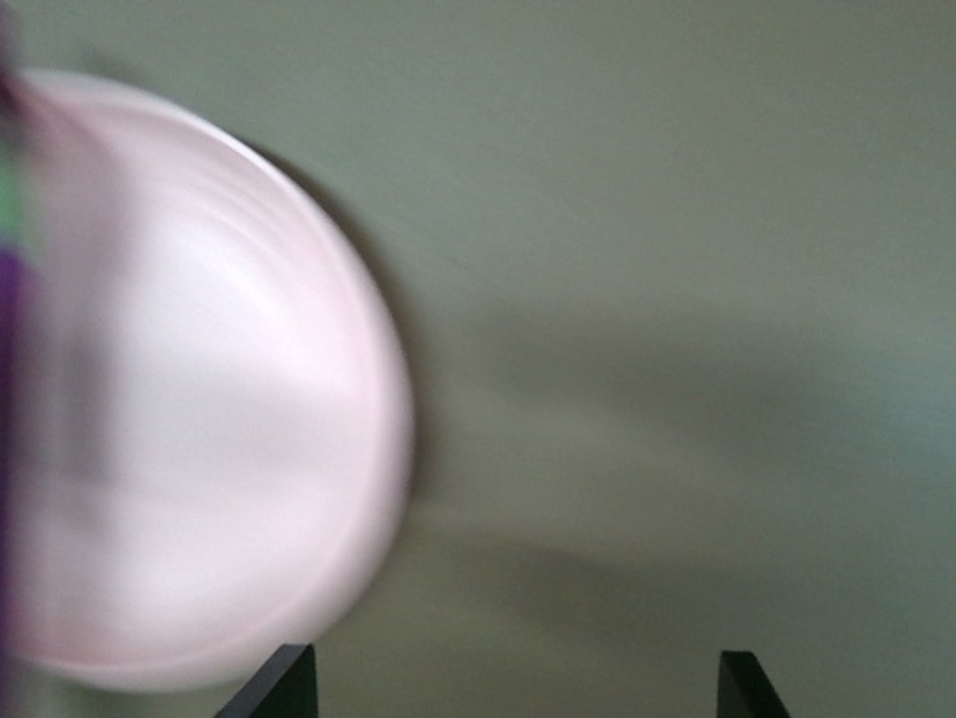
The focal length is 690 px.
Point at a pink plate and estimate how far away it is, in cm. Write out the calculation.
Position in the image: (216, 427)
Edge pixels: (21, 379), (407, 387)
Apparent span = sqrt((407 - 21)**2 + (387 - 379)**2) = 386 px
Physical span ~ 13.1 cm
Distance from the camera = focal length * physical span / apparent span = 690 * 13.1 / 386 = 23.4 cm
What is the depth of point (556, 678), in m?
0.269
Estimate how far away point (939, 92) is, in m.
0.230
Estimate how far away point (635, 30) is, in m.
0.225
